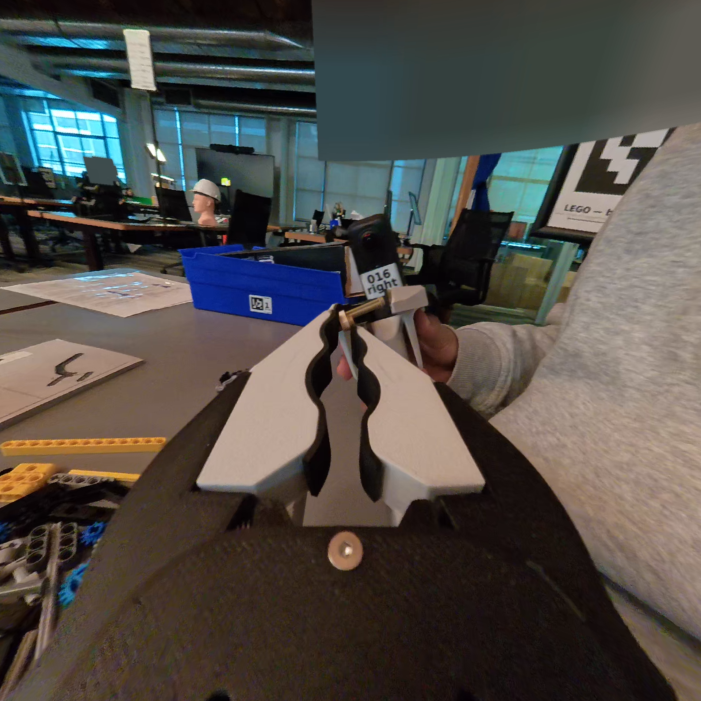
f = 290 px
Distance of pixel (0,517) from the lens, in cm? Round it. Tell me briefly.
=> The depth is 16 cm.
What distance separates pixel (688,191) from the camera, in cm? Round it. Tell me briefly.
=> 18 cm.
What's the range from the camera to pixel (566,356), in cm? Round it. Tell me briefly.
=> 24 cm, roughly.
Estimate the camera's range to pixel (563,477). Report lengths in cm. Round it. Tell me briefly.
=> Somewhere near 18 cm.
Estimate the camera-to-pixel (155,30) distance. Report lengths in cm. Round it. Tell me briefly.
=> Roughly 371 cm from the viewpoint.
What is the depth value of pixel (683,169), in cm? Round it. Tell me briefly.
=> The camera is 18 cm from pixel (683,169).
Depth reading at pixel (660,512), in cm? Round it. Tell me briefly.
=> Pixel (660,512) sits about 14 cm away.
